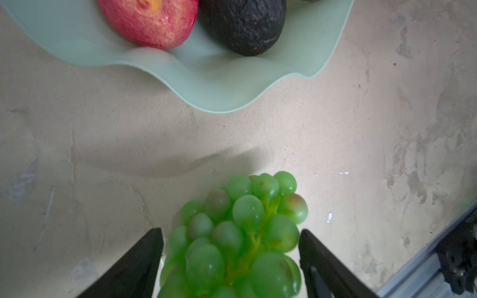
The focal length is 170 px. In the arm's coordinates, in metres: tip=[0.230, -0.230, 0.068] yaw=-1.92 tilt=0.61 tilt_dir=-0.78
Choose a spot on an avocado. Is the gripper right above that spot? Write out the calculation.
Avocado: at (246, 23)
Where the gripper would land: (228, 240)
Gap right in the image ≈ 0.015 m
Gap up in the image ≈ 0.129 m
Image right, in the arm's axes = (cos(yaw), sin(yaw)) = (cos(-1.92), sin(-1.92)) = (-0.342, -0.940)
Image up, in the arm's axes = (-sin(yaw), cos(yaw)) = (0.940, -0.342)
Move = gap right * image right + gap up * image up = 0.015 * (-0.342, -0.940) + 0.129 * (0.940, -0.342) = (0.116, -0.058) m
Goal = tip + move = (0.230, -0.230) + (0.116, -0.058) = (0.346, -0.288) m
Distance to move = sqrt(0.116^2 + (-0.058)^2) = 0.130 m
Lined up (within 0.02 m)? 0.130 >= 0.02, so no
